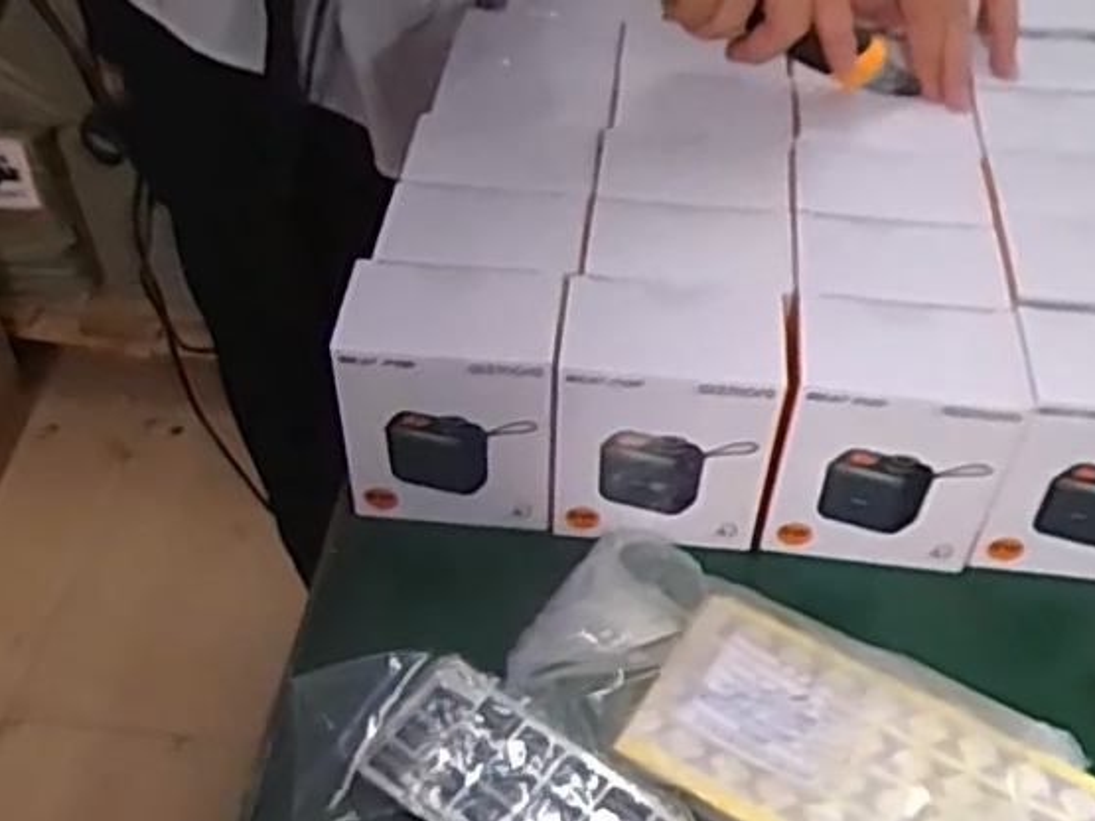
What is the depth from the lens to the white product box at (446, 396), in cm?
56.4
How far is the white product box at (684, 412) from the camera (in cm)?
55.9
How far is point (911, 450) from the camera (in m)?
0.518
